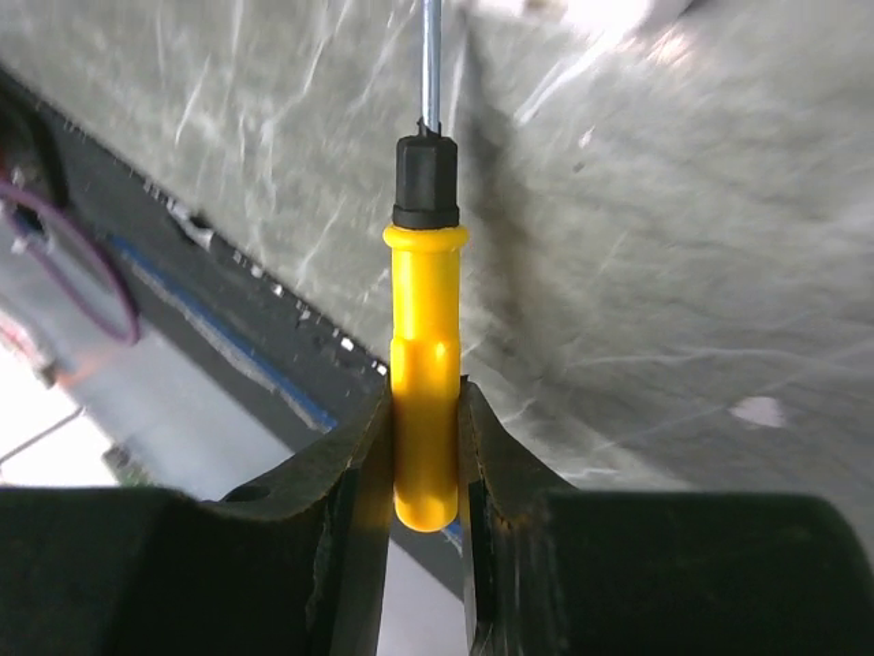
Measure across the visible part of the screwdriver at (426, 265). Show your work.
Actual size ≈ 1.5 cm
Endpoints: (392, 265), (459, 265)
Size in pixels = 459 - 392 = 67 px
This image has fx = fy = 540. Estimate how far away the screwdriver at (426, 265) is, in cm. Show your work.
Depth = focal length × actual size / size in pixels = 540 × 1.5 / 67 = 12.1 cm
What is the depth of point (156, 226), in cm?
25.5
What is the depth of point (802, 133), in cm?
8.5
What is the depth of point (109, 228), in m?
0.294
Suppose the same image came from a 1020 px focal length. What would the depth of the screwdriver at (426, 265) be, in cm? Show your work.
Depth = focal length × actual size / size in pixels = 1020 × 1.5 / 67 = 22.8 cm
